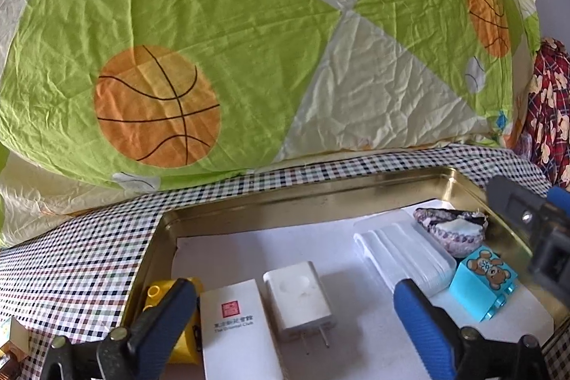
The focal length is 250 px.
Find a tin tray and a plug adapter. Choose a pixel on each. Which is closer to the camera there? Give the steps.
Tin tray: pixel (301, 200), depth: about 21.6 cm
Plug adapter: pixel (299, 301), depth: about 14.6 cm
Depths: 14.6 < 21.6
Closer to the camera: plug adapter
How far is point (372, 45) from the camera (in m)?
0.25
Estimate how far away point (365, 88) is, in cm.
27.8
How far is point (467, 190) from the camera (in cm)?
19.9
